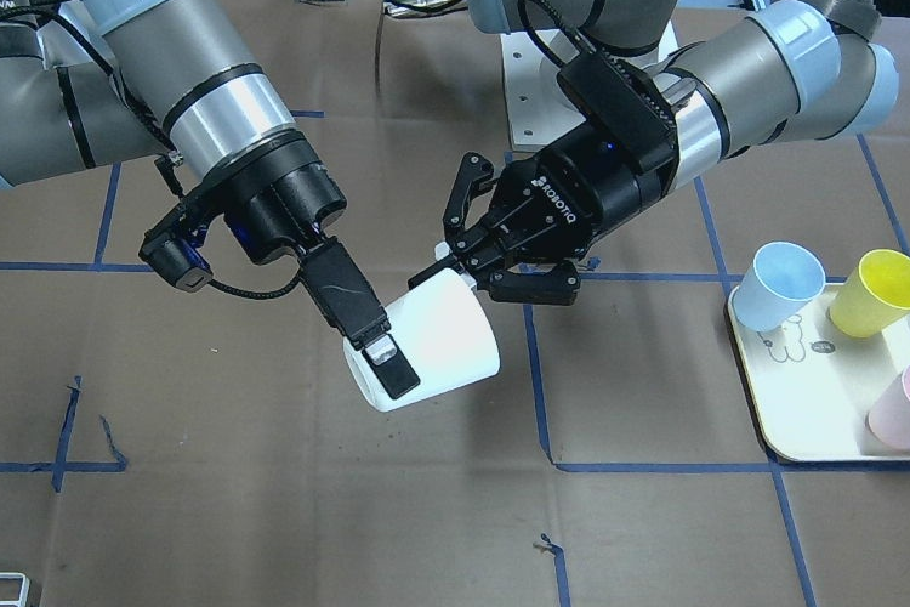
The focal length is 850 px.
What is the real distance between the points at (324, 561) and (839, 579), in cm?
50.2
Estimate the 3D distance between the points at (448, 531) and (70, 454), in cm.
38.5
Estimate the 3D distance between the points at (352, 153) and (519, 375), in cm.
36.3
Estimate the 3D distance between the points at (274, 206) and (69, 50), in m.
0.674
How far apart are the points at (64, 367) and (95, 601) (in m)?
0.254
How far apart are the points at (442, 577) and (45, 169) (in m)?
0.498
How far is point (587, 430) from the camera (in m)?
0.889
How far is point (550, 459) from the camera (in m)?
0.866
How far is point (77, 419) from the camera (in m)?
0.865
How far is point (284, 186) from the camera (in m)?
0.525
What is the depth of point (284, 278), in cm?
96.4
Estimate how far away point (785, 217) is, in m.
1.043
